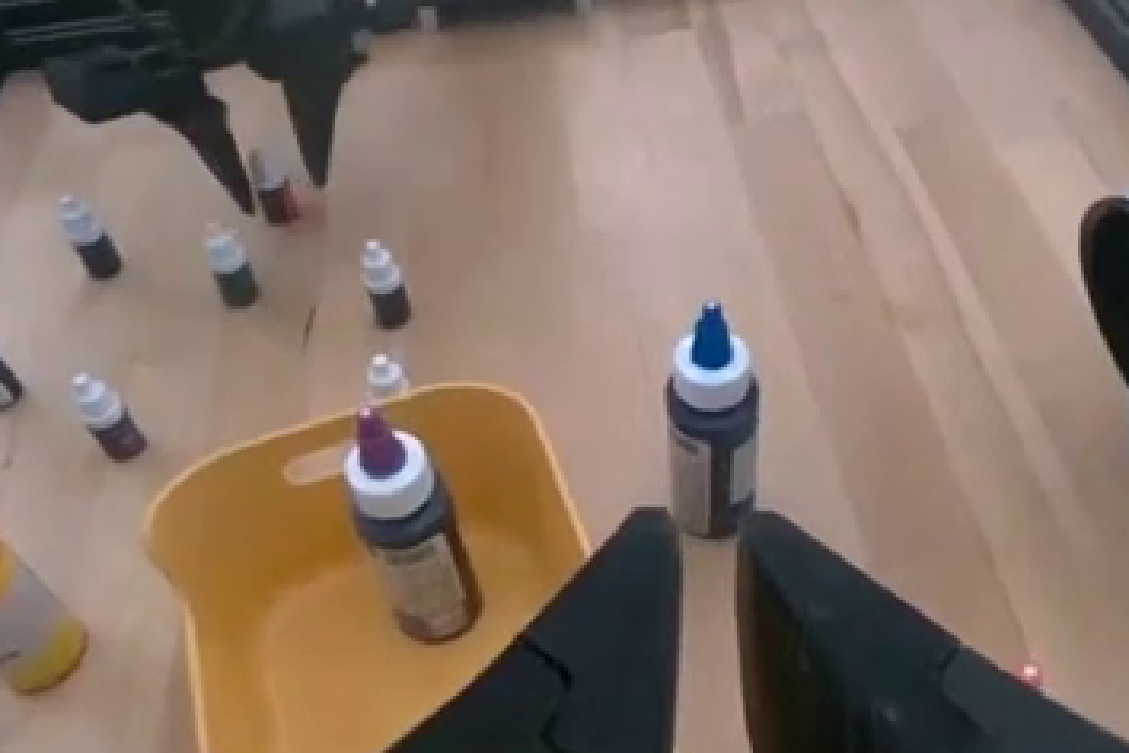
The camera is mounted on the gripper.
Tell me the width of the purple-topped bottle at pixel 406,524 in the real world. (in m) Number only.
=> 0.033
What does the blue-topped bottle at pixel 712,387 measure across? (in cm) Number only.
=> 3.3
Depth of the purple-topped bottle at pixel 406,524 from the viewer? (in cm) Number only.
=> 35.1
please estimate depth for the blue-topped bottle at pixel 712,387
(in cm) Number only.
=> 36.6
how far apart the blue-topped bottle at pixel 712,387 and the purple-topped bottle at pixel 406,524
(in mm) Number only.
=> 115
